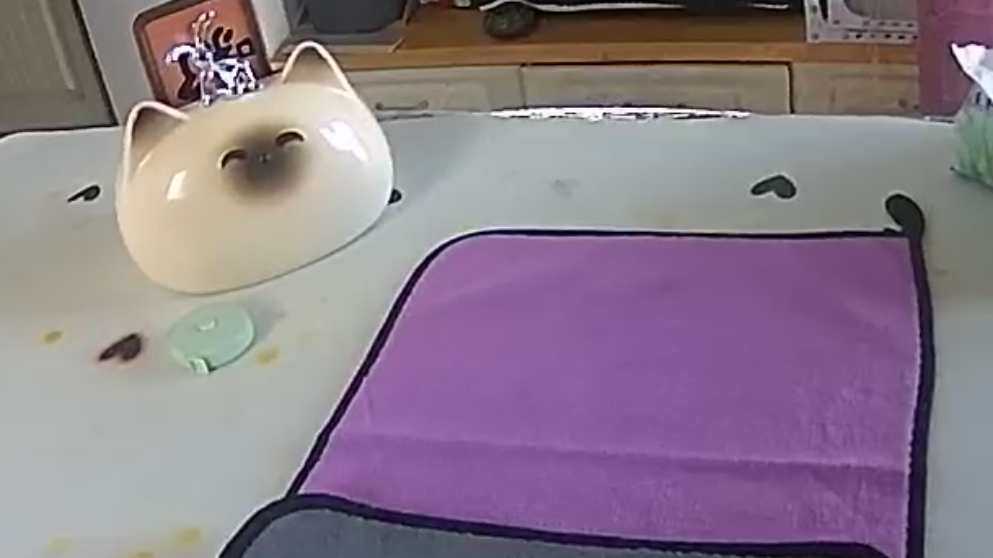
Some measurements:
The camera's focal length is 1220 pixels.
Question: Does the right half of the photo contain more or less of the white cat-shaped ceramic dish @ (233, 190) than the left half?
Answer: Less.

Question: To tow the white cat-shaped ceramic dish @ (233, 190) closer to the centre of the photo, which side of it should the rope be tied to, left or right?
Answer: Right.

